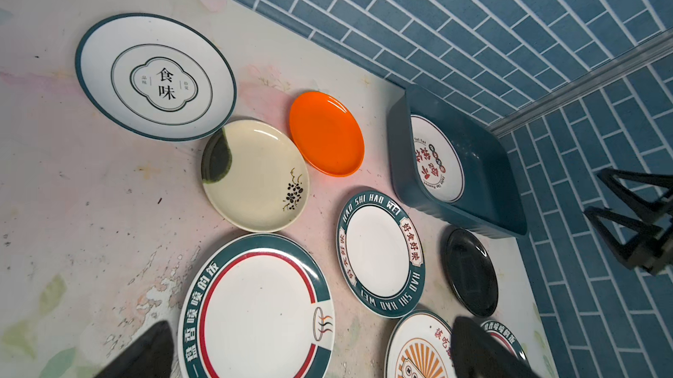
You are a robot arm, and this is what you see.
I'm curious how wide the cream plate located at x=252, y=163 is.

Approx. 6.0 inches.

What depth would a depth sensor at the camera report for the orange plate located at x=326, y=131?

Approx. 19.5 inches.

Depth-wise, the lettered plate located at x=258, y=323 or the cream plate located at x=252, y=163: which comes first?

The lettered plate.

